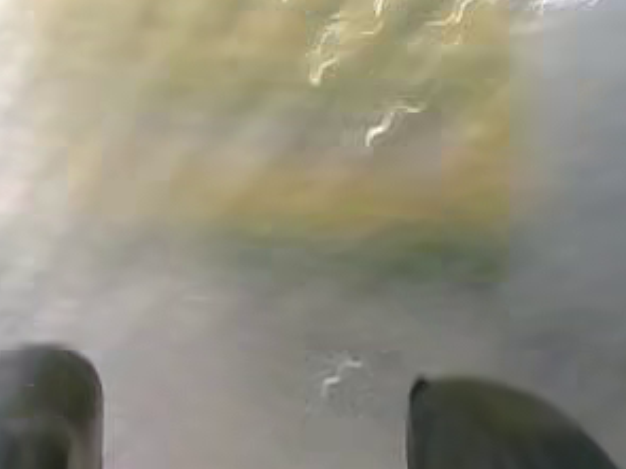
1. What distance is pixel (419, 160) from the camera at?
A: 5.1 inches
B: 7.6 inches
A: 5.1 inches
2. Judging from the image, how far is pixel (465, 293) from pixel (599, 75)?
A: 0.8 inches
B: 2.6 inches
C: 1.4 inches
C: 1.4 inches
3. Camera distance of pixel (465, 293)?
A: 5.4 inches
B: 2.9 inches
A: 5.4 inches
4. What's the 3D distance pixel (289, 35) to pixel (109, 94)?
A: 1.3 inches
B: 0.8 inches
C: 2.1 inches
A: 1.3 inches
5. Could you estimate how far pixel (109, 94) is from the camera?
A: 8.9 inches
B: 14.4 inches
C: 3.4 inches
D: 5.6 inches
D: 5.6 inches
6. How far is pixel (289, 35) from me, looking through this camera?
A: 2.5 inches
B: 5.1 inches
B: 5.1 inches
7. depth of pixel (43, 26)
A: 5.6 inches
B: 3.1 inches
A: 5.6 inches
